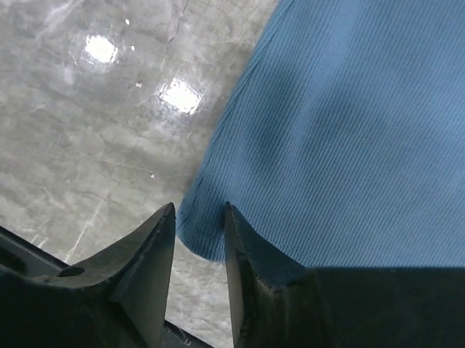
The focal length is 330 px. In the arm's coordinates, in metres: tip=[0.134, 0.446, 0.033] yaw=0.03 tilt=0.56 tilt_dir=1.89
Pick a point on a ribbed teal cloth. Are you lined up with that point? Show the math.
Ribbed teal cloth: pixel (340, 149)
Going straight down, the gripper lands at: (203, 203)
Error right in the picture ≈ 0.061 m
Error up in the picture ≈ 0.028 m
Picture right, in the arm's axes = (cos(yaw), sin(yaw)) = (cos(0.03), sin(0.03)) = (1.000, 0.030)
Picture up, in the arm's axes = (-sin(yaw), cos(yaw)) = (-0.030, 1.000)
Move = error right · picture right + error up · picture up = 0.061 · (1.000, 0.030) + 0.028 · (-0.030, 1.000) = (0.060, 0.030) m
Target = tip + move = (0.134, 0.446) + (0.060, 0.030) = (0.194, 0.476) m
Distance to move = √(0.060² + 0.030²) = 0.067 m
Lined up (within 0.02 m)? 0.067 ≥ 0.02, so no
